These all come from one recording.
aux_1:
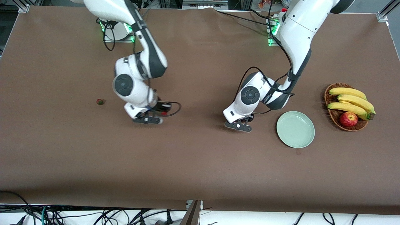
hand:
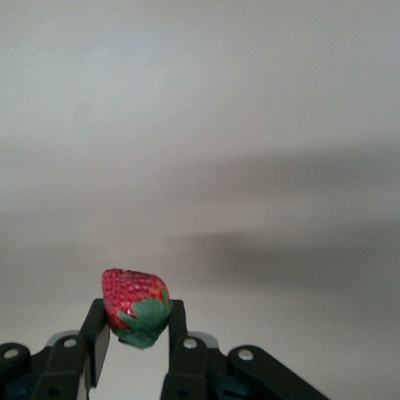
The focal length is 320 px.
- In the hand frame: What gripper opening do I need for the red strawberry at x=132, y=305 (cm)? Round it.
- roughly 3 cm
